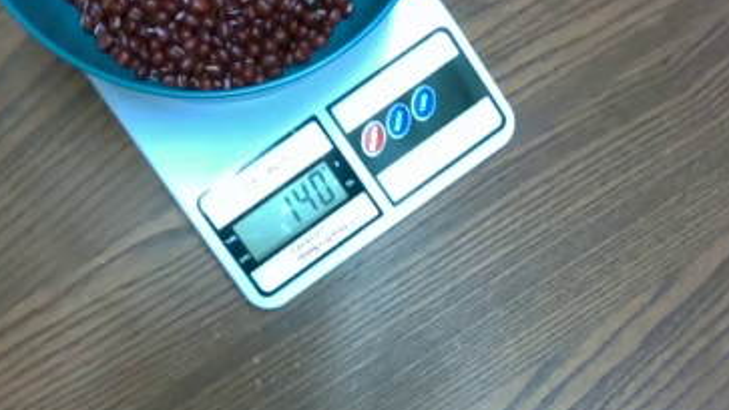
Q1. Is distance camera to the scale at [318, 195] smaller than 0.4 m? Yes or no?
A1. Yes.

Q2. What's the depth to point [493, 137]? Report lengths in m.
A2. About 0.319 m.

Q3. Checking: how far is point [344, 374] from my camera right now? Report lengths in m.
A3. About 0.312 m.

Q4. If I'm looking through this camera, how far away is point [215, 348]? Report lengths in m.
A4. About 0.306 m.

